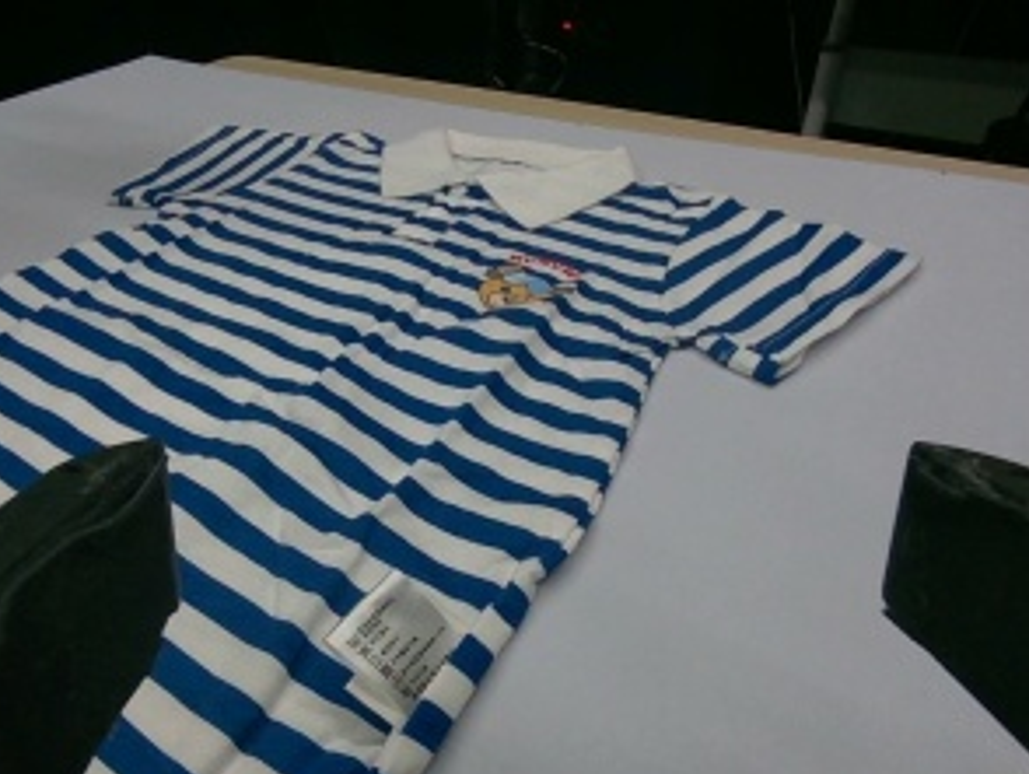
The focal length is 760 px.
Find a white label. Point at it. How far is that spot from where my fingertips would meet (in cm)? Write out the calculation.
Where the fingertips would meet: pixel (520, 477), depth ≈ 11.2 cm
White label: pixel (397, 639), depth ≈ 17.1 cm
Forward = object depth - fingertip depth = 17.1 - 11.2 = 5.9 cm
Right of the fingertips ≈ -2.3 cm
Down from the fingertips ≈ 4.1 cm
Straight-line distance = √(forward² + right² + down²) = √(5.9² + (-2.3)² + 4.1²) = 7.5 cm
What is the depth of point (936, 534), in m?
0.08
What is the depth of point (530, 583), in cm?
19.5
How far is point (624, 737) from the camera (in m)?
0.17
